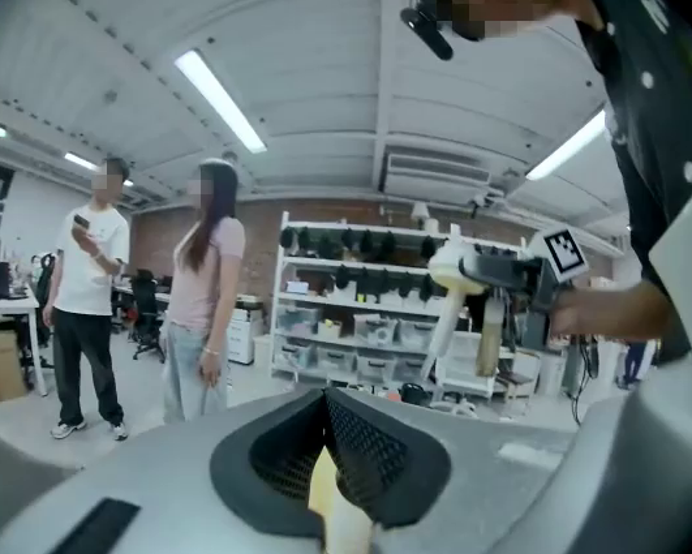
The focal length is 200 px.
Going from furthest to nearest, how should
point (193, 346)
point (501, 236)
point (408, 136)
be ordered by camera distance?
point (501, 236) > point (408, 136) > point (193, 346)

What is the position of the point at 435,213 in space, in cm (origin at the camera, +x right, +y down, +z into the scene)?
(134.6, -95.7, 279.9)

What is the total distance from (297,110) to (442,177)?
1784 millimetres

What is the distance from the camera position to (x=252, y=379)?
6.226ft

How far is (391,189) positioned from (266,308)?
8.167 ft

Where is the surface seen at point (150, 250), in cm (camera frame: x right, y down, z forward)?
(-405.0, -62.6, 298.4)

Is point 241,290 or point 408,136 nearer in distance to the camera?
point 408,136

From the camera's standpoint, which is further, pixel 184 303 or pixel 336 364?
pixel 336 364

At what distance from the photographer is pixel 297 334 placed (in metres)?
2.082

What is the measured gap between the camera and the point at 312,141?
2142 millimetres

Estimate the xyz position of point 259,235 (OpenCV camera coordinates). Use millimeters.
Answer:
(-1355, -681, 2928)

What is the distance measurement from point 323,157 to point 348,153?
0.348 meters

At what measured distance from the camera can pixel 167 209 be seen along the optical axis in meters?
3.062

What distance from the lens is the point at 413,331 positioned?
2.009 m

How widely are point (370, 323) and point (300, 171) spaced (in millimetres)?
2440

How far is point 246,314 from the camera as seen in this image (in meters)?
2.291

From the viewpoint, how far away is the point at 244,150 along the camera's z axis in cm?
222.8

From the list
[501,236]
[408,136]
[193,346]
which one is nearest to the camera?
[193,346]

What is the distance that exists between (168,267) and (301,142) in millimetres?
3314

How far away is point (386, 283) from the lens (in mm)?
2169

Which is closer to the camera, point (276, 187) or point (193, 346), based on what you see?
point (193, 346)

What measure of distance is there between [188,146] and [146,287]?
200.4 cm

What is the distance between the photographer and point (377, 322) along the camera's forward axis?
1925mm
